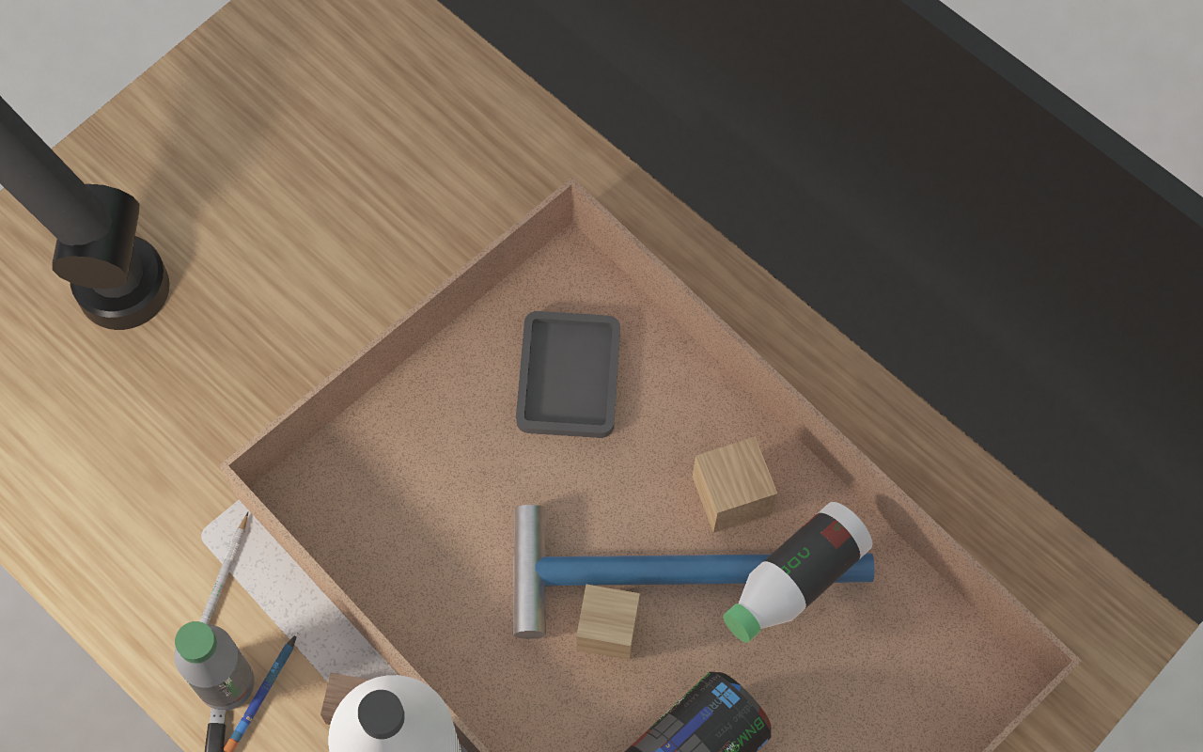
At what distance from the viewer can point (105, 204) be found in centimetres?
158.6

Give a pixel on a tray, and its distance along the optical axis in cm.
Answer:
(568, 374), 166.6 cm

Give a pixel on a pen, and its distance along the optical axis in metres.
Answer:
(260,696), 1.550 metres

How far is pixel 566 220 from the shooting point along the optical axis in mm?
1715

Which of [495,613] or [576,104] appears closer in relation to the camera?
[495,613]

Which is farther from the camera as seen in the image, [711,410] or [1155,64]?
[1155,64]

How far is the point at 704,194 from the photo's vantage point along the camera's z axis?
1.898 meters

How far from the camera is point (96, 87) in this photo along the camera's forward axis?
286.4 centimetres

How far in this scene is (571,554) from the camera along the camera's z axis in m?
1.605

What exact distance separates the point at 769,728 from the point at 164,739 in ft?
4.037

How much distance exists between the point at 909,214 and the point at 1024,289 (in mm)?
123

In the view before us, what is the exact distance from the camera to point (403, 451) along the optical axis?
164.0 centimetres

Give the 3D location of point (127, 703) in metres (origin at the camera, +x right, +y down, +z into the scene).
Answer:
(-0.632, 0.437, 2.496)

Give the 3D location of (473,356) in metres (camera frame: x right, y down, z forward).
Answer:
(-0.115, -0.017, 1.675)

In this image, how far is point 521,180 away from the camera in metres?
1.751

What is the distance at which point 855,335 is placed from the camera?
73.83 inches

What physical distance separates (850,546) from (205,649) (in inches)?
20.58

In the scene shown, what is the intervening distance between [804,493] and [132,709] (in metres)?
1.228

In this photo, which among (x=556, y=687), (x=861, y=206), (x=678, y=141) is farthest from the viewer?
(x=678, y=141)
